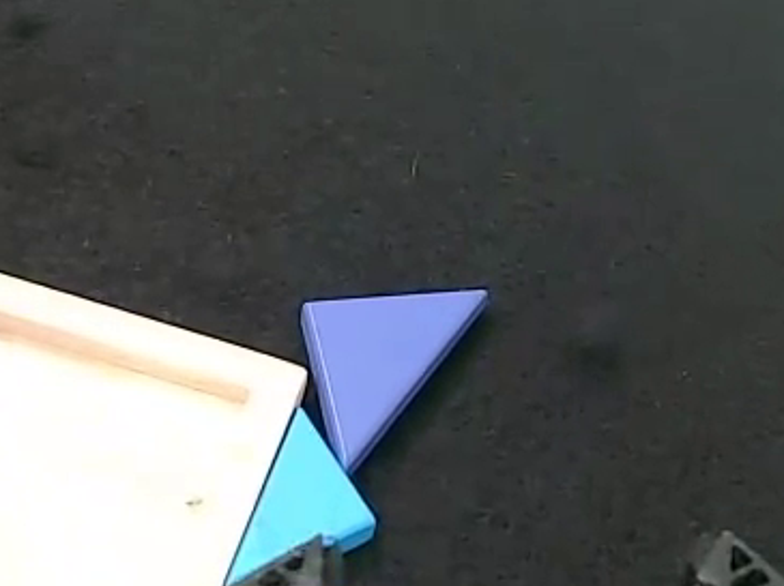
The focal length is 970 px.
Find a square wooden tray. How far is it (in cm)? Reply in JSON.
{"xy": [39, 329], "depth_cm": 21.4}
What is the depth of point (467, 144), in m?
0.278
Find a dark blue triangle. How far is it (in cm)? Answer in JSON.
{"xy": [383, 353], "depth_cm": 22.1}
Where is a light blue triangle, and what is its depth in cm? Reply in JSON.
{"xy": [301, 507], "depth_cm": 19.5}
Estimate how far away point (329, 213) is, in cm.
25.4
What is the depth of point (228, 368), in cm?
21.3
